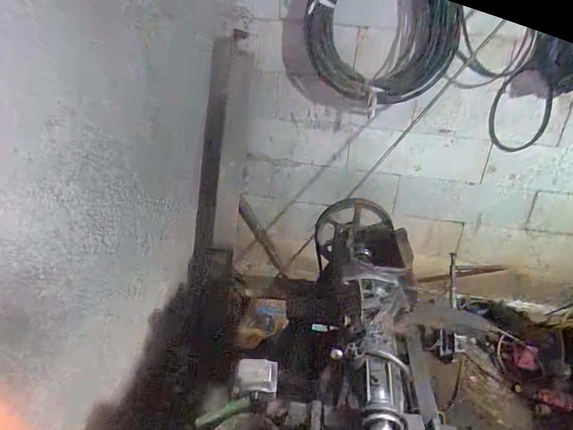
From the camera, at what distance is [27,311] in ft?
3.018

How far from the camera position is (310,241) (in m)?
1.574

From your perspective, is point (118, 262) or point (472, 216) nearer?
point (118, 262)

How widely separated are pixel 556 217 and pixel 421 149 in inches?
28.92

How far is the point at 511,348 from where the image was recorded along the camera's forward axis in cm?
174.7

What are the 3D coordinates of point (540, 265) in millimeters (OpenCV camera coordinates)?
(1205, 239, 1866)

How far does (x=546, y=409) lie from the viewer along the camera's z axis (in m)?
1.496

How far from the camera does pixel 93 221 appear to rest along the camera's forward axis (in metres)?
1.088

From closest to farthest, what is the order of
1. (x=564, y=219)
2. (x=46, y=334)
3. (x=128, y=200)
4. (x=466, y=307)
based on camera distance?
(x=46, y=334)
(x=128, y=200)
(x=564, y=219)
(x=466, y=307)

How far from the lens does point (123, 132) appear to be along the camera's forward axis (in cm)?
109.9

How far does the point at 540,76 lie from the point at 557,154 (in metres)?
0.336

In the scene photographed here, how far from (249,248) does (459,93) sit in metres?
1.195

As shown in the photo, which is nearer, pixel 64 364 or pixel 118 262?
pixel 64 364

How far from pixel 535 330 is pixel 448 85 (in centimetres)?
131.1

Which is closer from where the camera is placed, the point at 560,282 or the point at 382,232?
the point at 382,232

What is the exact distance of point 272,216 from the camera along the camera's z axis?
1972 millimetres

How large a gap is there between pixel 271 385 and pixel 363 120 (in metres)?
1.171

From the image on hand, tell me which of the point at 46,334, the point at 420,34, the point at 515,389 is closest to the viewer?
the point at 46,334

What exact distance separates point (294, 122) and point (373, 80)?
1.259 ft

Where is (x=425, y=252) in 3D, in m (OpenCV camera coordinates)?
(0.686, 0.184, 1.944)

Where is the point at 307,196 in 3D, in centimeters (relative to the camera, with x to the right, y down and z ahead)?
(10.3, -9.1, 191.1)

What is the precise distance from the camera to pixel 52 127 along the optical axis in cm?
90.3

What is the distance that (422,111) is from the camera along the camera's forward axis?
1439 millimetres
